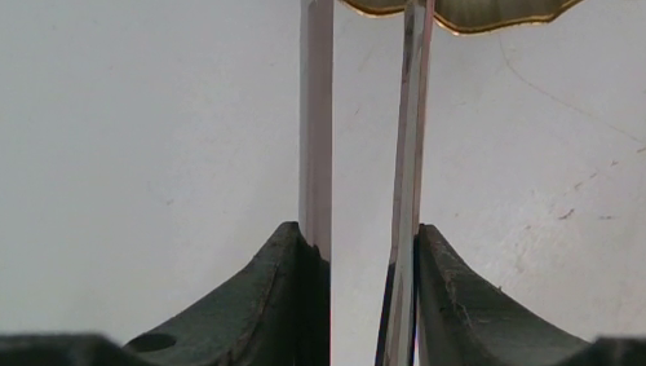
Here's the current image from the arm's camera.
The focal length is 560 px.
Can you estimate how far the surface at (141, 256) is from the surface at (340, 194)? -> 11.1 cm.
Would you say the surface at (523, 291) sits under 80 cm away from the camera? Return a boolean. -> True
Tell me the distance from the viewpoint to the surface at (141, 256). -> 30.5 cm.
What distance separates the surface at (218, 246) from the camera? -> 30.9 cm.
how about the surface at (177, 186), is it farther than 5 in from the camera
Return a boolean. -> True
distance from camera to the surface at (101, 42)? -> 26.1 cm.
